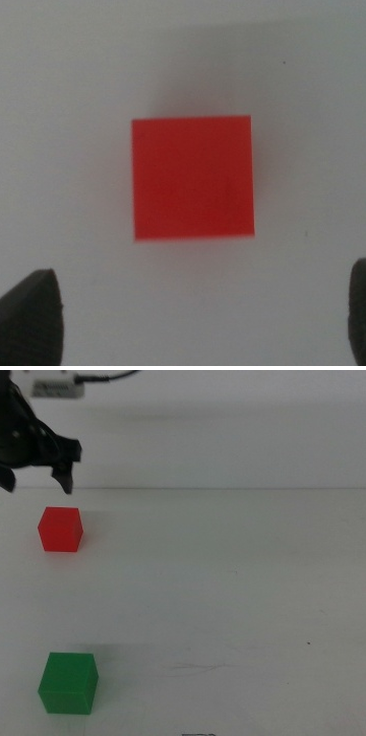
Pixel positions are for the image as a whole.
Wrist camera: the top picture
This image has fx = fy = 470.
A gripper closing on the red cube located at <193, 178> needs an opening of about 0.05 metres.
